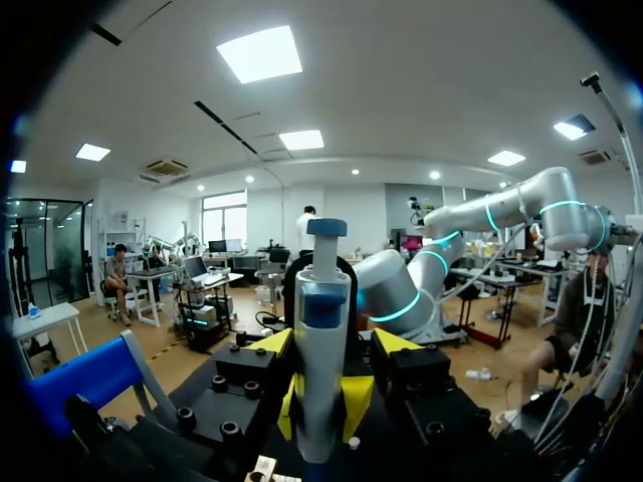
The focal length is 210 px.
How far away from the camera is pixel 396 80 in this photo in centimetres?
150.3

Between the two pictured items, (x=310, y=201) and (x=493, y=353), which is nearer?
(x=493, y=353)

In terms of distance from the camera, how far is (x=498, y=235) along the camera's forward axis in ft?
12.617

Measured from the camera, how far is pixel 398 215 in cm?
531.3

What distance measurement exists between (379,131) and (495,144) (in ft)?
6.587

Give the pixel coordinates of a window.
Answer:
(223,215)

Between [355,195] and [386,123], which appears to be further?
[355,195]

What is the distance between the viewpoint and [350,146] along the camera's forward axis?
3242 millimetres

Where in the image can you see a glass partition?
[40, 252]

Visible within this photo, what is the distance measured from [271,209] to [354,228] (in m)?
2.193

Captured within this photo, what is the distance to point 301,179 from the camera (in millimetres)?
4843

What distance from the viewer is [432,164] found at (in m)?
3.612

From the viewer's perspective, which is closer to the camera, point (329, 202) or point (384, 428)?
point (384, 428)

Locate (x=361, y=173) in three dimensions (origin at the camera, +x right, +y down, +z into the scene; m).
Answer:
(0.645, -1.728, 4.458)

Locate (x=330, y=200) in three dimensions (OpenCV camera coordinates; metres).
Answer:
(-0.047, -1.297, 5.302)

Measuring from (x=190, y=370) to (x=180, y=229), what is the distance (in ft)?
15.693

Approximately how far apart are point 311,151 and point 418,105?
2.025m

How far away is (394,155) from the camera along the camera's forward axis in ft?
11.723

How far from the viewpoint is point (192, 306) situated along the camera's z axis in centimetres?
226.4
